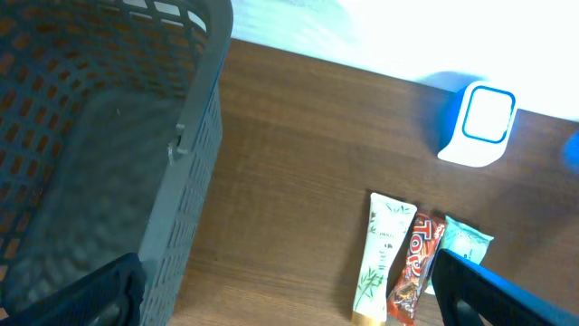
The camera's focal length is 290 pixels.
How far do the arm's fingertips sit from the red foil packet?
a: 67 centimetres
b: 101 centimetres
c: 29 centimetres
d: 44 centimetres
d
